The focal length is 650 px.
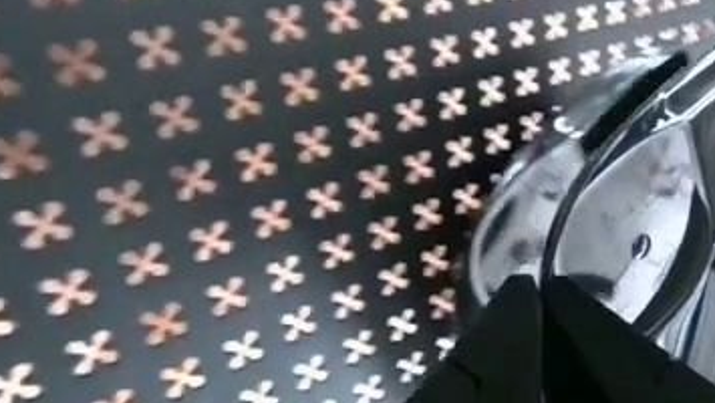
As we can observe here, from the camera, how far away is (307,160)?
12.7cm

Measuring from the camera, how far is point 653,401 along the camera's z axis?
0.060 meters

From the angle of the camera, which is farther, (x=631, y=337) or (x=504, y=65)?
(x=504, y=65)

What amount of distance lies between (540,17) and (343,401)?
0.097 meters

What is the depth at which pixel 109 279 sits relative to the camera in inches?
4.49

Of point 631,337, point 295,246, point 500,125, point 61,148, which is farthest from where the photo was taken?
point 500,125

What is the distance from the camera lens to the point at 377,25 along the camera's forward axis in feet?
0.421

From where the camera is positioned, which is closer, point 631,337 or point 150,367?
point 631,337

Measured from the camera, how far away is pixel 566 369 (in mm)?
79

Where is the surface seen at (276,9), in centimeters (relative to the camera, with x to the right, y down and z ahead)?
(-1.3, -3.4, 11.8)

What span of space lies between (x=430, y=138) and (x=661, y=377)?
0.273 feet

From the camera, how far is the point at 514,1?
0.144 meters

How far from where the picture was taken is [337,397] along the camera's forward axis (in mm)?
141

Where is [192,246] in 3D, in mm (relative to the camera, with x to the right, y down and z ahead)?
(-27, 8, 120)

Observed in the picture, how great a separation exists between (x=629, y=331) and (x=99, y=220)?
0.268 ft

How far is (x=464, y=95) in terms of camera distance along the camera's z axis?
0.466 feet

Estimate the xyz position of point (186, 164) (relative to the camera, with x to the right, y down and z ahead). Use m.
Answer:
(-0.028, -0.006, 0.116)

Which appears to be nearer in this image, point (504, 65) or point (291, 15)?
point (291, 15)

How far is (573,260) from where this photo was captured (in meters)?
0.114

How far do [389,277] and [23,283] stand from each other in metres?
0.066

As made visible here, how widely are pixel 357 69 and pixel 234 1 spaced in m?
0.026

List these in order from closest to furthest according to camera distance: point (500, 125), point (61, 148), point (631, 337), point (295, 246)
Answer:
point (631, 337)
point (61, 148)
point (295, 246)
point (500, 125)
